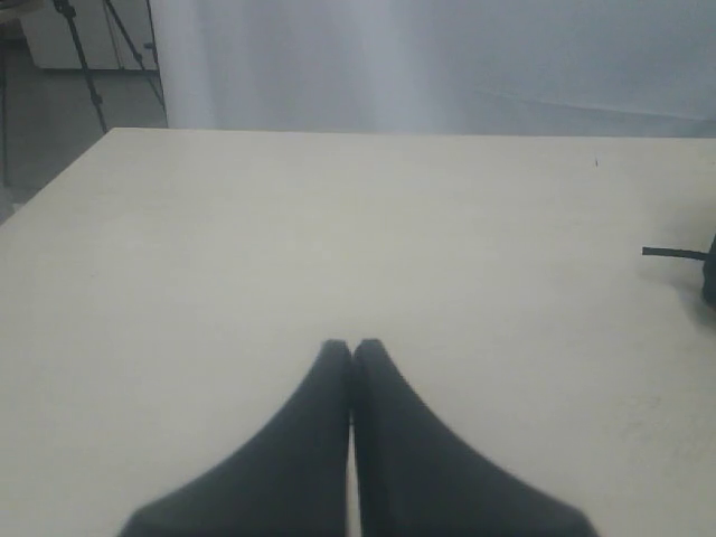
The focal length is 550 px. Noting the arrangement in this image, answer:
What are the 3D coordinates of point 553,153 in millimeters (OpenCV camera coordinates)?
(221, -101, 619)

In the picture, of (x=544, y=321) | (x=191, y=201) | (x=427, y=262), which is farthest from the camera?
(x=191, y=201)

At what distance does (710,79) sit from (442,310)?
71.1 cm

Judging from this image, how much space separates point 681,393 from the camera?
1.075ft

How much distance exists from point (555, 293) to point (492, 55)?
55.0 centimetres

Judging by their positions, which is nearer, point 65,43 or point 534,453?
point 534,453

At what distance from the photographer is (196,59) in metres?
0.83

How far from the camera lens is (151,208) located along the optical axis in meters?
0.54

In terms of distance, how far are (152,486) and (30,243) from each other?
292 mm

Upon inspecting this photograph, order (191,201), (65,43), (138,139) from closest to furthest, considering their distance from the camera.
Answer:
(191,201) → (138,139) → (65,43)

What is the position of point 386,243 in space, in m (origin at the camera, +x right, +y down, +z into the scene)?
(0.027, 0.000, 0.476)

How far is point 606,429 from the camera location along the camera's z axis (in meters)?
0.31

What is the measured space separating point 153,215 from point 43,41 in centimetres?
343.6

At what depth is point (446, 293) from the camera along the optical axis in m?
0.41

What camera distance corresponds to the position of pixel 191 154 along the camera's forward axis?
0.64 meters

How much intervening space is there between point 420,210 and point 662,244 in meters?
0.20

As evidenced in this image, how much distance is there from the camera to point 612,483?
28.5cm

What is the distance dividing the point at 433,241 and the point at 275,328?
0.538 ft

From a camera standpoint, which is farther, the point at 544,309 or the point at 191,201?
the point at 191,201

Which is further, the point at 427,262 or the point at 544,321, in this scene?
the point at 427,262

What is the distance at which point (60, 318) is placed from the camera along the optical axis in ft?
1.33

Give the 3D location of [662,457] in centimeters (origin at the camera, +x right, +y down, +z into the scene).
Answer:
(16.3, 11.3, 29.5)

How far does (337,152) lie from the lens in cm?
63.9
